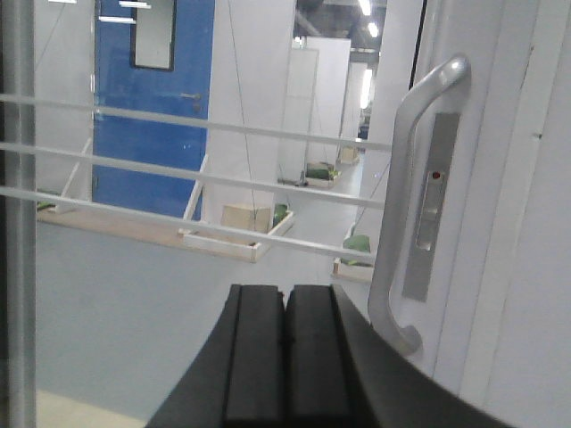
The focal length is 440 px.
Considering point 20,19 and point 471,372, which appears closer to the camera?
point 471,372

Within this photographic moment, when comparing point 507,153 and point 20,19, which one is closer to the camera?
point 507,153

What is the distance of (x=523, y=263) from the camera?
0.497m

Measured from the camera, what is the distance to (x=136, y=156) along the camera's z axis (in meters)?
0.595

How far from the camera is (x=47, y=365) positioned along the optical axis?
2.319 ft

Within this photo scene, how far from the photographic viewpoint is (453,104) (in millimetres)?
471

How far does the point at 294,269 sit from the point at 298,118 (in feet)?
0.626

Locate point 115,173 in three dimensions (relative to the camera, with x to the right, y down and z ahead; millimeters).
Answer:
(-226, -36, 610)

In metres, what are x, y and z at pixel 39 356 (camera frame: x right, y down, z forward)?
(-0.380, 0.248, 0.708)

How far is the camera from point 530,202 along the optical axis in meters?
0.484

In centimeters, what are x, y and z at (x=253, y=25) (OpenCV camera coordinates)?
(-3.1, -20.4, 51.9)

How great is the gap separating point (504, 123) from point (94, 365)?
2.165ft

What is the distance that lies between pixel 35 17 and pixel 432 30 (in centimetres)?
52.2

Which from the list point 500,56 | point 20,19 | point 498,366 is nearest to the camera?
point 500,56

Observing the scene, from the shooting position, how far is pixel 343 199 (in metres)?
0.530

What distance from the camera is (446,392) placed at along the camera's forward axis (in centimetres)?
7.7

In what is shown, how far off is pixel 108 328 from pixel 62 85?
35.7 cm

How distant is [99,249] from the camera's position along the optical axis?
0.634 m

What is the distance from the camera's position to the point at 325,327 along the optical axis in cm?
10.0

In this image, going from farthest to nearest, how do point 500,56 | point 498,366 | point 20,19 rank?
point 20,19 → point 498,366 → point 500,56

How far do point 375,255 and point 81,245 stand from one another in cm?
41.7

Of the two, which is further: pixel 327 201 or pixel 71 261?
pixel 71 261

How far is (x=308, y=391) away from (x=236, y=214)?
495mm
